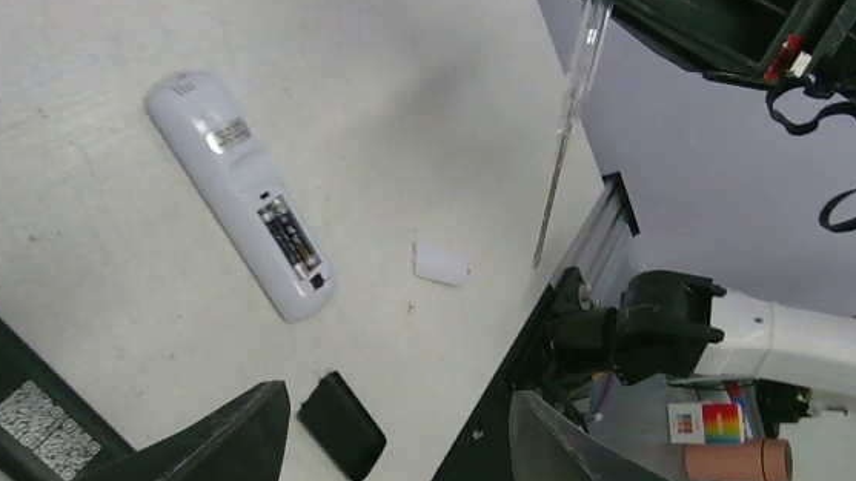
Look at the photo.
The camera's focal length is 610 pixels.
**Question:** Suppose you trimmed away the left half of the picture. Would most of the white remote remain?
**Answer:** No

**Question:** If this image were displayed normally, would the white remote show up on the right or left half?
**Answer:** Left

